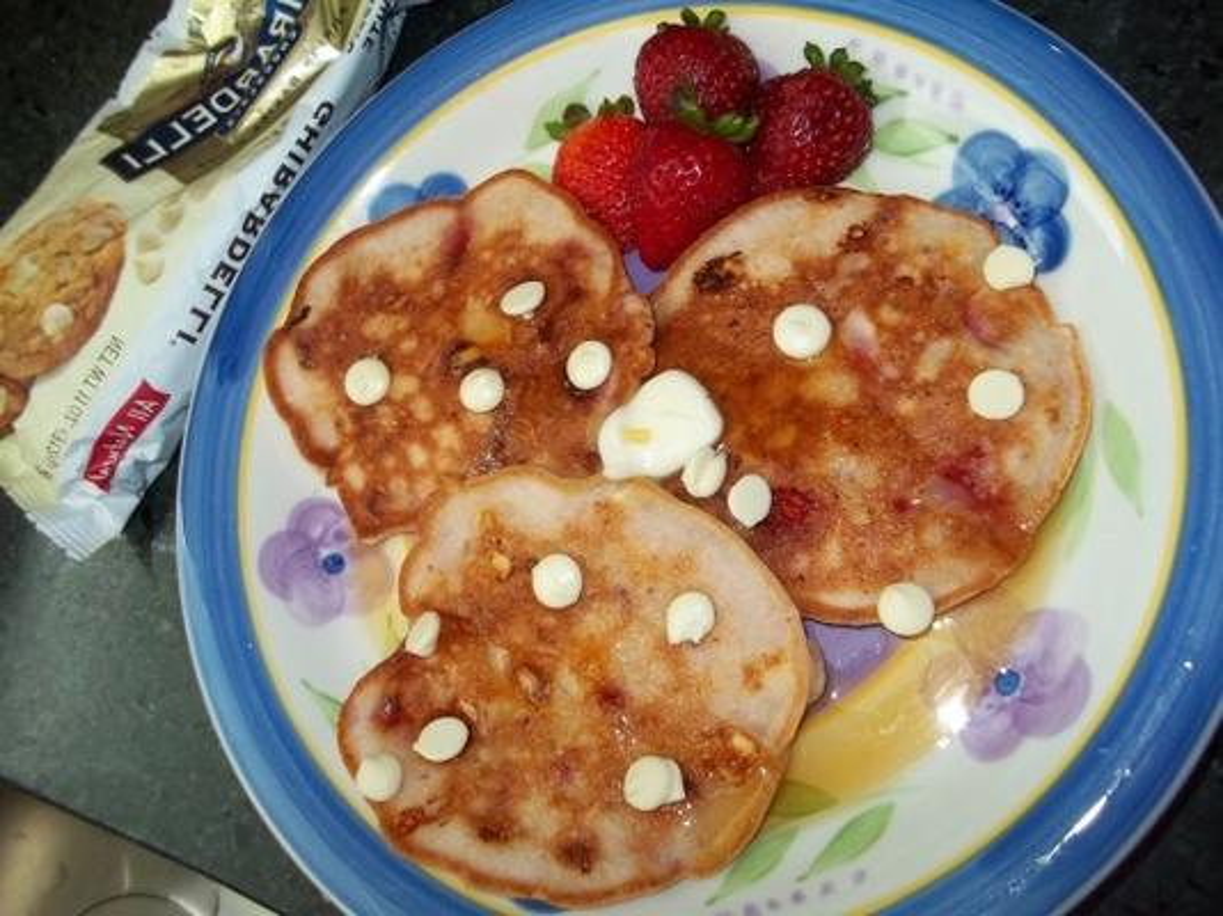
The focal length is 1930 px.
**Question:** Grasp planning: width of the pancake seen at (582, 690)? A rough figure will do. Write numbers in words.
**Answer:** Eleven centimetres.

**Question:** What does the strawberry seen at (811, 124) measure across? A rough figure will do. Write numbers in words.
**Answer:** Three centimetres.

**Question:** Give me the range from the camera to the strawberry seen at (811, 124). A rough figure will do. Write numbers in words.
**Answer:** Forty-seven centimetres.

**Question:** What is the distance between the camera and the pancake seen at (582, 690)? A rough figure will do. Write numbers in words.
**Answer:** Forty-seven centimetres.

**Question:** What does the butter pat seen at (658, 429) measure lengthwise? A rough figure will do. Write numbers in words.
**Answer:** Three centimetres.

